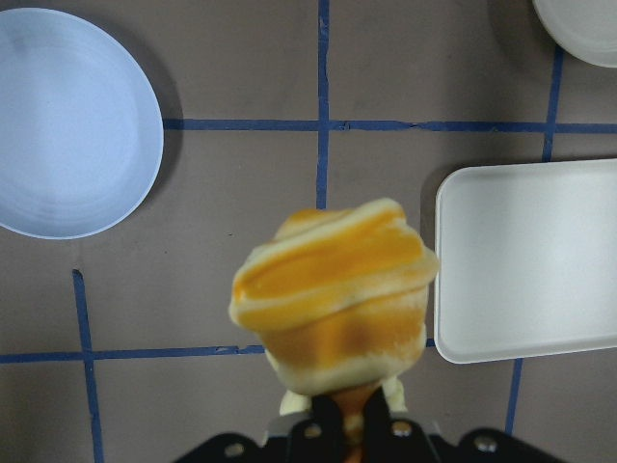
Looking at the spot at pixel x=461, y=357 and the spot at pixel x=127, y=62, the camera sits closer to the spot at pixel x=127, y=62.
The additional distance from the camera to the spot at pixel x=583, y=104, beyond the spot at pixel x=388, y=428, is 0.344 metres.
Of the spot at pixel x=558, y=90 and the spot at pixel x=399, y=392, the one in front from the camera's view is the spot at pixel x=399, y=392.
Measured in 3D, the distance from the spot at pixel x=388, y=428 to the spot at pixel x=209, y=324 is 0.387 metres.
In camera coordinates, the spot at pixel x=209, y=324 has a depth of 0.474 metres.
